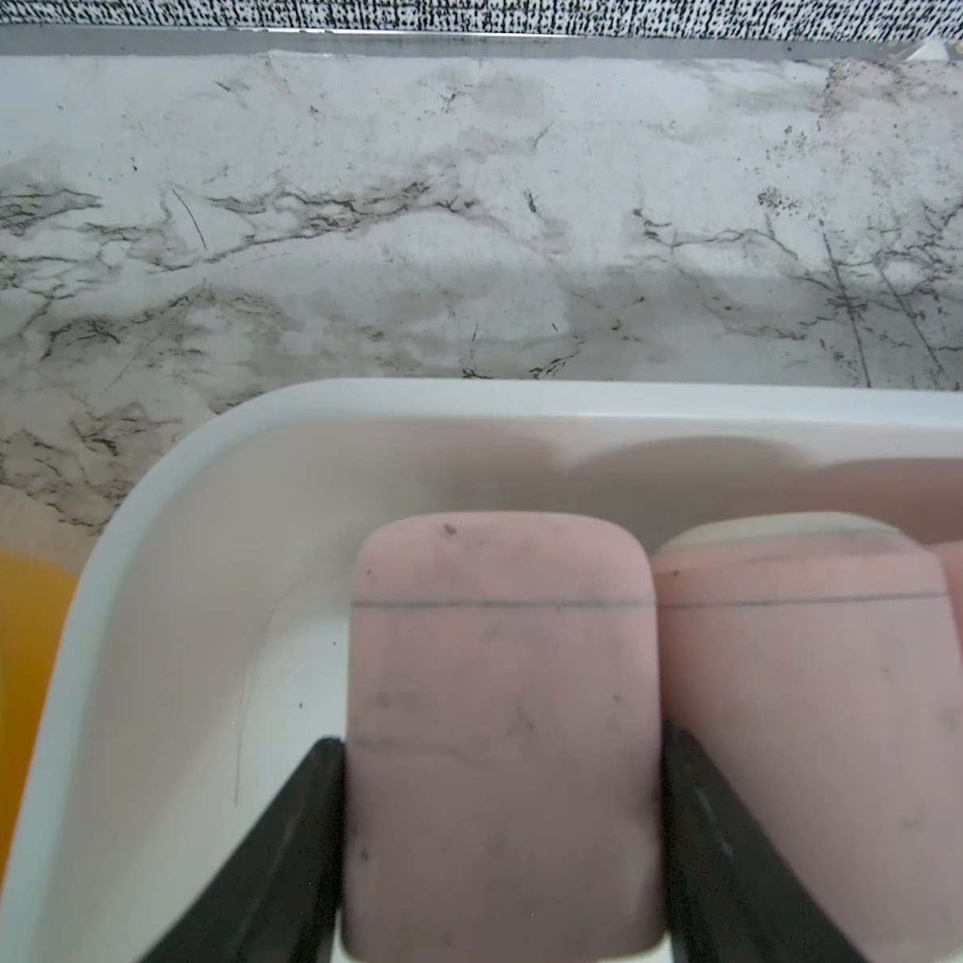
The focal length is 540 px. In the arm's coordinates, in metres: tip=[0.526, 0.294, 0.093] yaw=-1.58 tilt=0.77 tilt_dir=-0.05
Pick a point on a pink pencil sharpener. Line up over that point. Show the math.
Pink pencil sharpener: at (501, 667)
Going straight down, the gripper lands at: (500, 774)
Offset right in the image ~ 0.000 m
Offset up in the image ~ 0.017 m
Image right, in the arm's axes = (cos(yaw), sin(yaw)) = (cos(-1.58), sin(-1.58)) = (-0.009, -1.000)
Image up, in the arm's axes = (-sin(yaw), cos(yaw)) = (1.000, -0.009)
Move = offset right * image right + offset up * image up = 0.000 * (-0.009, -1.000) + 0.017 * (1.000, -0.009) = (0.017, 0.000) m
New position = tip + move = (0.526, 0.294) + (0.017, 0.000) = (0.543, 0.294) m
Distance to move = sqrt(0.017**2 + 0.000**2) = 0.017 m
Lined up already (within 0.02 m)? 0.017 < 0.02, so yes
